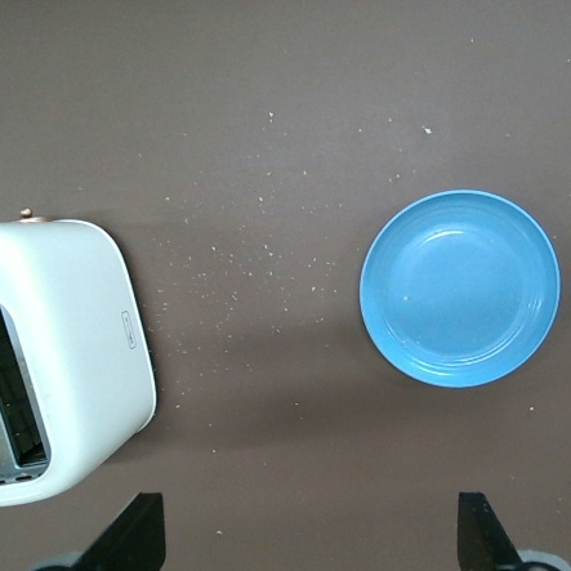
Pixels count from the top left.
The horizontal offset in the image from the tool tip to the toaster @ column 32, row 293 is 220 mm to the left.
For the fingers to line up with the blue plate @ column 462, row 277, the hand should shift 130 mm to the right.
In the pointing direction, the distance still to close between the jaws and the blue plate @ column 462, row 277 is 354 mm.
Measured along the approach axis, the fingertips are short of the toaster @ column 32, row 293 by 207 mm.
